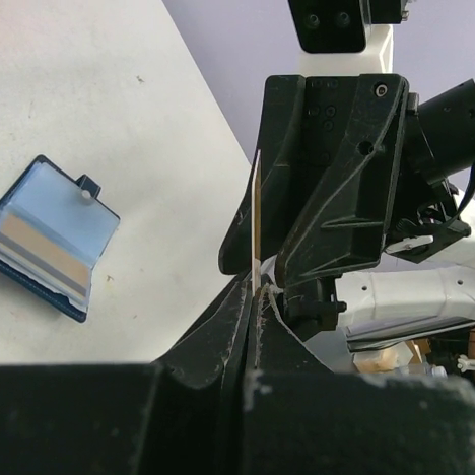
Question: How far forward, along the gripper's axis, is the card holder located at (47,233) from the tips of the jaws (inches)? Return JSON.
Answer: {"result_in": 6.2}

